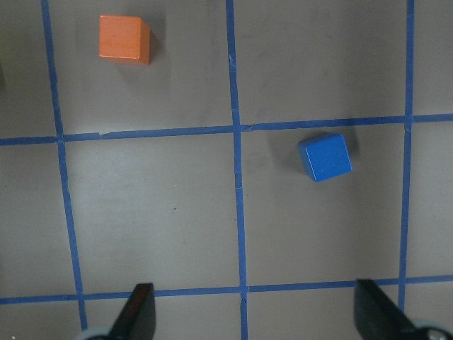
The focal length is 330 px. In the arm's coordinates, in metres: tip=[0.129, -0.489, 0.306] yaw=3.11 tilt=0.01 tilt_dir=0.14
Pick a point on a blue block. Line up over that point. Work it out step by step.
Blue block: pixel (324, 155)
Where the gripper would land: (239, 190)
Gap right in the image ≈ 0.106 m
Gap up in the image ≈ 0.050 m
Image right, in the arm's axes = (cos(yaw), sin(yaw)) = (cos(3.11), sin(3.11)) = (-1.000, 0.032)
Image up, in the arm's axes = (-sin(yaw), cos(yaw)) = (-0.032, -1.000)
Move = gap right × image right + gap up × image up = 0.106 × (-1.000, 0.032) + 0.050 × (-0.032, -1.000) = (-0.108, -0.047) m
Goal = tip + move = (0.129, -0.489) + (-0.108, -0.047) = (0.021, -0.536) m
Distance to move = √((-0.108)² + (-0.047)²) = 0.118 m
Lined up before the move (within 0.02 m)? 0.118 ≥ 0.02, so no
